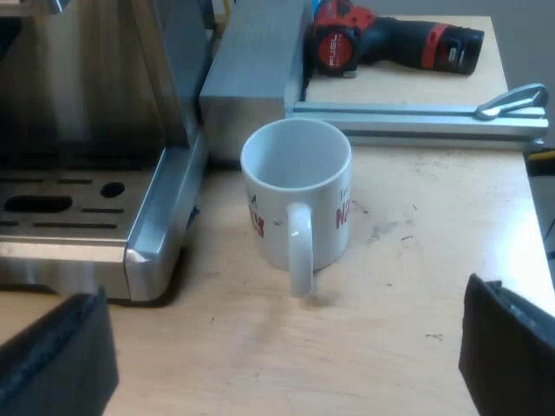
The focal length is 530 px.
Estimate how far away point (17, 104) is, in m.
0.45
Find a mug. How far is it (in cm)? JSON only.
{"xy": [297, 195], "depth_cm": 36.3}
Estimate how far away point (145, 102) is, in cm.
43.4
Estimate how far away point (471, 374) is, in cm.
10.2
